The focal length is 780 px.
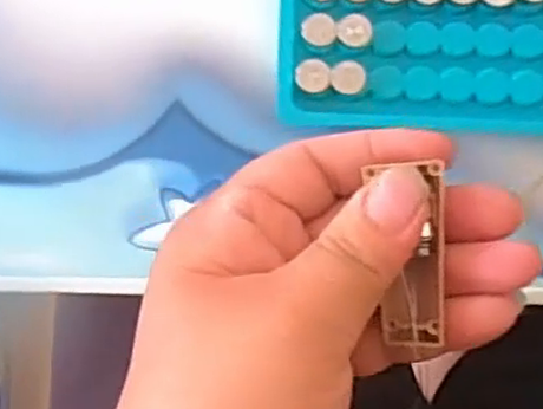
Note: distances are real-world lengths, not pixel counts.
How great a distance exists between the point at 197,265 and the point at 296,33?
4.01 inches

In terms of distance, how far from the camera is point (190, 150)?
0.28 metres

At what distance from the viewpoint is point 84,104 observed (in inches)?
10.63

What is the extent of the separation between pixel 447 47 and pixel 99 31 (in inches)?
4.74

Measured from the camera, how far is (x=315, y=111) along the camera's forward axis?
272mm

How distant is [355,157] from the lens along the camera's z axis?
0.756 feet

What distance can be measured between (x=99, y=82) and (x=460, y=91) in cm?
12.4

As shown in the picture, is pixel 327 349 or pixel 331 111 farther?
pixel 331 111

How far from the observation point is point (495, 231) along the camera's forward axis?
22.6cm

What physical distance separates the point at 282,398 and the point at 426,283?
0.192ft

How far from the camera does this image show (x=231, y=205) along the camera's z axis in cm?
21.4

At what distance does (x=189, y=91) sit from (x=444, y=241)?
0.339 ft

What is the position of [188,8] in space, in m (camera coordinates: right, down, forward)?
(-0.030, -0.070, 0.278)

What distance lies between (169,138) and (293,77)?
0.159 ft

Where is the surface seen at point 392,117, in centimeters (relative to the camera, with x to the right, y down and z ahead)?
(4.0, -3.0, 27.6)

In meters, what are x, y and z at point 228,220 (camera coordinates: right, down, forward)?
(-0.012, 0.004, 0.213)

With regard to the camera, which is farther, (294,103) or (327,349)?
(294,103)

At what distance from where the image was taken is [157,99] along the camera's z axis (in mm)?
276

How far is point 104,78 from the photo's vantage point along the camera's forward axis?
0.892ft

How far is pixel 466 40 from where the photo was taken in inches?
10.92
